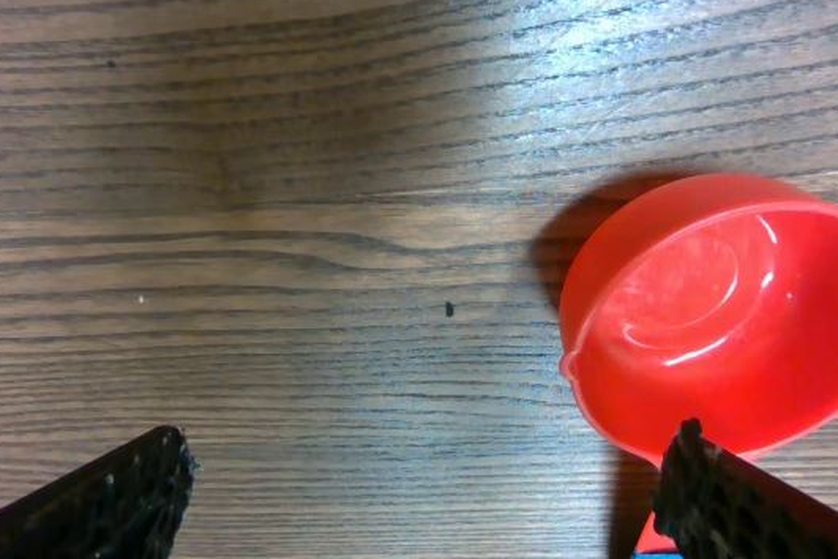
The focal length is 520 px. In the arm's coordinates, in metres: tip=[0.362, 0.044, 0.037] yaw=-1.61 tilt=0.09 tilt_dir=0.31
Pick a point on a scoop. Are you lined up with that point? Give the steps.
Scoop: pixel (737, 296)
Where the gripper would land: (434, 340)
Error right in the image ~ 0.074 m
Error up in the image ~ 0.017 m
Image right, in the arm's axes = (cos(yaw), sin(yaw)) = (cos(-1.61), sin(-1.61)) = (-0.039, -0.999)
Image up, in the arm's axes = (-sin(yaw), cos(yaw)) = (0.999, -0.039)
Move = error right * image right + error up * image up = 0.074 * (-0.039, -0.999) + 0.017 * (0.999, -0.039) = (0.014, -0.075) m
New position = tip + move = (0.362, 0.044) + (0.014, -0.075) = (0.376, -0.031) m
Distance to move = sqrt(0.014**2 + (-0.075)**2) = 0.076 m
Lined up (within 0.02 m)? 0.076 >= 0.02, so no
